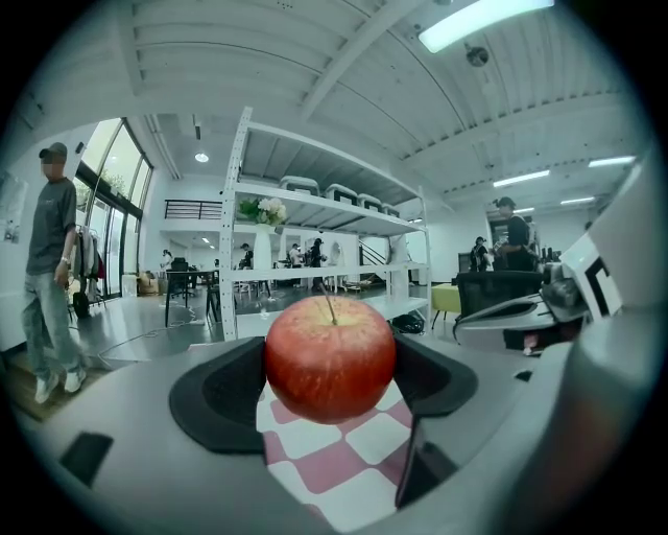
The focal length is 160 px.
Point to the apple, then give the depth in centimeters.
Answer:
(329, 358), 6.0 centimeters

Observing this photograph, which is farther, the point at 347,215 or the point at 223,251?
the point at 347,215

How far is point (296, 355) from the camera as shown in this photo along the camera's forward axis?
62 millimetres

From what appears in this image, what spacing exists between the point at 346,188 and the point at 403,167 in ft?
7.092

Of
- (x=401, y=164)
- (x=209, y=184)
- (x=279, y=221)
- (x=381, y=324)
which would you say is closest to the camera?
(x=381, y=324)

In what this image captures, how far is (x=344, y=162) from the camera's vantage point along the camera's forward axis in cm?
111.4

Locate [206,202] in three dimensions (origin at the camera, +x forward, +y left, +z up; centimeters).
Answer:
(434.7, 439.9, 213.8)

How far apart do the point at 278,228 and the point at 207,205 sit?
17.254ft

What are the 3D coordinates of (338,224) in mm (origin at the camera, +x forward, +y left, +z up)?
(1474, -46, 383)

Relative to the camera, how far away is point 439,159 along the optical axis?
2341 millimetres

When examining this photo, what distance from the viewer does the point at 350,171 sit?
1.258 meters

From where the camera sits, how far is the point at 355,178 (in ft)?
4.463

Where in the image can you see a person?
[51,272]

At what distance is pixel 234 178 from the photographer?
0.624 m

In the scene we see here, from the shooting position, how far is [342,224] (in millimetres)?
1474

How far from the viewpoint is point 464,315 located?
804 millimetres

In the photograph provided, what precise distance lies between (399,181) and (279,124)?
4.747ft

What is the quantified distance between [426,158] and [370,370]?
3.183 metres

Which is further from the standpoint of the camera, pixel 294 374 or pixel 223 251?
pixel 223 251
